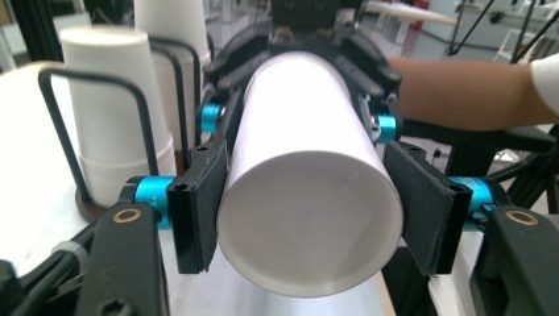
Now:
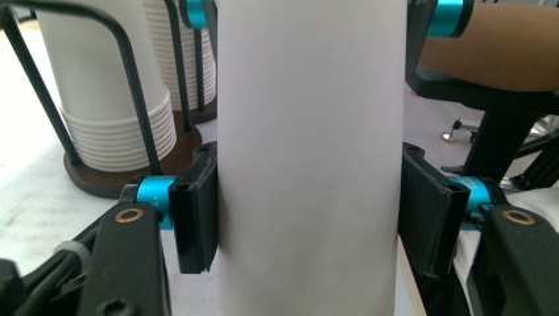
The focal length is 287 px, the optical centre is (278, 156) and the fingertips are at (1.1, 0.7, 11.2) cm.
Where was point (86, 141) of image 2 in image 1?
[98, 182]
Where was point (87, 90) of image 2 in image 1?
[105, 139]
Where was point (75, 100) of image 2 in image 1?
[93, 147]
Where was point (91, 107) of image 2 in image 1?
[106, 151]
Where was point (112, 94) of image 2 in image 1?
[126, 141]
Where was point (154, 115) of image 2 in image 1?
[161, 157]
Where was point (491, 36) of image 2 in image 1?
[439, 89]
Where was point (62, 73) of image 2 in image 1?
[84, 126]
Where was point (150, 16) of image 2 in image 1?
[162, 84]
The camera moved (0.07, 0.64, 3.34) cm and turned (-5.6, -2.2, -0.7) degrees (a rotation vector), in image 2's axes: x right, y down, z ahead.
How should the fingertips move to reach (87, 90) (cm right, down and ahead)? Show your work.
Match in image 1: (105, 139)
Lens distortion: small
With the camera's turn undone = (105, 139) rotated by (5.6, 2.2, 0.7) degrees = (118, 109)
Disparity in x = 118 − 87 = 31 px
Pixels from centre = 118 − 278 = -160 px
Depth = (focal length × move right − pixels from centre × move ahead) / disparity = (287 × 0.07 − (-160) × 3.34) / 31 = (20.09 − (-534.4)) / 31 = 554.49 / 31 = 17.9 cm
Right of the camera = (x − centre x) × depth / focal length = (87 − 278) × 17.9 / 287 = -11.9 cm
Down from the camera = (y − centre y) × depth / focal length = (90 − 156) × 17.9 / 287 = -4.1 cm
Offset = (right, down, depth) − fingertips = (-11.9, -4.1, 17.9) − (1.1, 0.7, 11.2) = (-13.0, -4.8, 6.7) cm
Between the fingers? no
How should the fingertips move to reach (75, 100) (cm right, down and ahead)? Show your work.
Match in image 1: (93, 147)
Lens distortion: small
With the camera's turn undone = (93, 147) rotated by (5.6, 2.2, 0.7) degrees = (107, 117)
Disparity in x = 107 − 75 = 32 px
Pixels from centre = 107 − 278 = -171 px
Depth = (focal length × move right − pixels from centre × move ahead) / disparity = (287 × 0.07 − (-171) × 3.34) / 32 = (20.09 − (-571.14)) / 32 = 591.23 / 32 = 18.5 cm
Right of the camera = (x − centre x) × depth / focal length = (75 − 278) × 18.5 / 287 = -13.1 cm
Down from the camera = (y − centre y) × depth / focal length = (100 − 156) × 18.5 / 287 = -3.6 cm
Offset = (right, down, depth) − fingertips = (-13.1, -3.6, 18.5) − (1.1, 0.7, 11.2) = (-14.2, -4.3, 7.3) cm
Between the fingers? no
